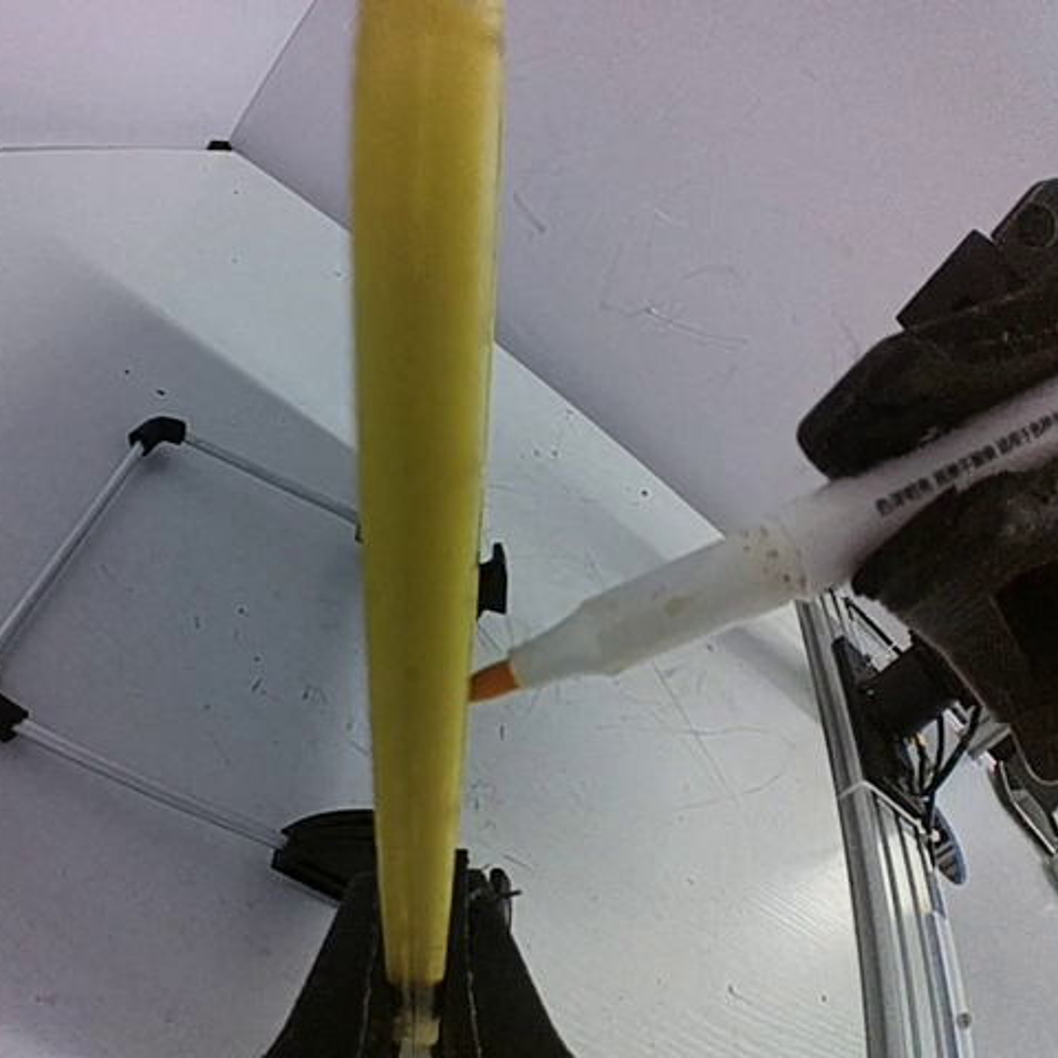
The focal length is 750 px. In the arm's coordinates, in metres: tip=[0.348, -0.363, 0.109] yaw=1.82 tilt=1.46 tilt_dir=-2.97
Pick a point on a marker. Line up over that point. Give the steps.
Marker: at (807, 549)
Spot straight below the gripper: (426, 895)
Gap right in the picture: about 0.000 m
Gap up in the picture: about 0.002 m
Picture right, in the arm's axes = (cos(yaw), sin(yaw)) = (cos(1.82), sin(1.82)) = (-0.247, 0.969)
Picture up, in the arm's axes = (-sin(yaw), cos(yaw)) = (-0.969, -0.247)
Move = gap right * picture right + gap up * picture up = 0.000 * (-0.247, 0.969) + 0.002 * (-0.969, -0.247) = (-0.002, 0.000) m
New position = tip + move = (0.348, -0.363) + (-0.002, 0.000) = (0.346, -0.363) m
Length of the move = sqrt((-0.002)^2 + 0.000^2) = 0.002 m
Lined up before the move (within 0.02 m)? 0.002 < 0.02, so yes
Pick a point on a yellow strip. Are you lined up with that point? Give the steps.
Yellow strip: at (430, 54)
Spot straight below the gripper: (426, 895)
Gap right in the picture: about -0.051 m
Gap up in the picture: about -0.014 m, after correcting for the viewing angle (in raw pixels, the point is above the landing spot)
Picture right, in the arm's axes = (cos(yaw), sin(yaw)) = (cos(1.82), sin(1.82)) = (-0.247, 0.969)
Picture up, in the arm's axes = (-sin(yaw), cos(yaw)) = (-0.969, -0.247)
Move = gap right * picture right + gap up * picture up = -0.051 * (-0.247, 0.969) + (-0.014) * (-0.969, -0.247) = (0.026, -0.046) m
New position = tip + move = (0.348, -0.363) + (0.026, -0.046) = (0.374, -0.409) m
Length of the move = sqrt(0.026^2 + (-0.046)^2) = 0.053 m
Lined up (within 0.02 m)? 0.053 >= 0.02, so no
